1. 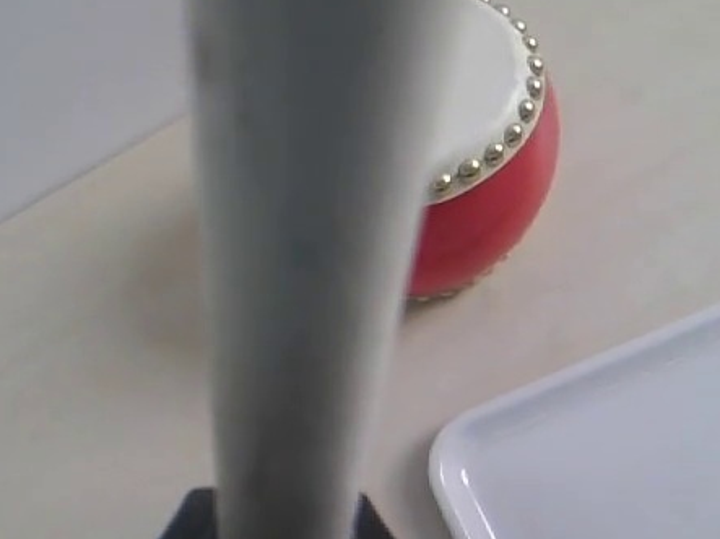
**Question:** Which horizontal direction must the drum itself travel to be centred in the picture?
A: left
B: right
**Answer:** A

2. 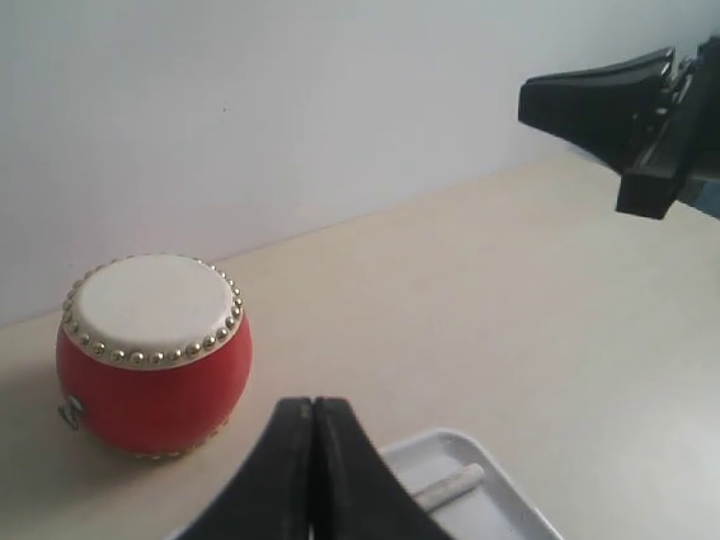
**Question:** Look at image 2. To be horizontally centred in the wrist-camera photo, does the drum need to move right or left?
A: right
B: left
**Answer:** A

